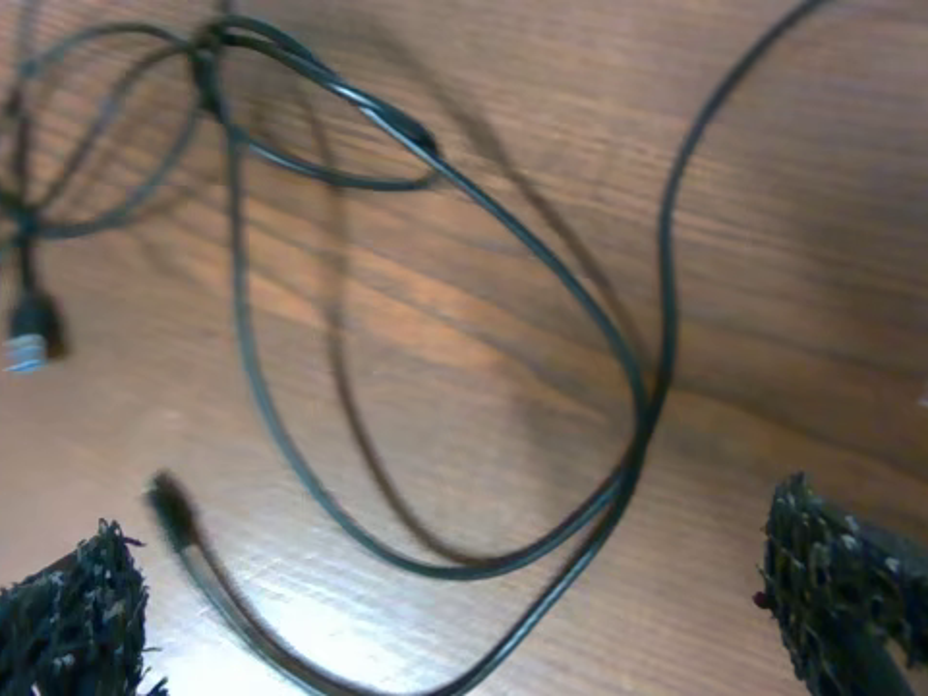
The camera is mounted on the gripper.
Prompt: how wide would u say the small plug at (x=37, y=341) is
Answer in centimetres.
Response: about 2.1 centimetres

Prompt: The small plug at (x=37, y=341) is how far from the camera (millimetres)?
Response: about 261 millimetres

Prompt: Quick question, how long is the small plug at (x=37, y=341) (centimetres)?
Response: about 3.5 centimetres

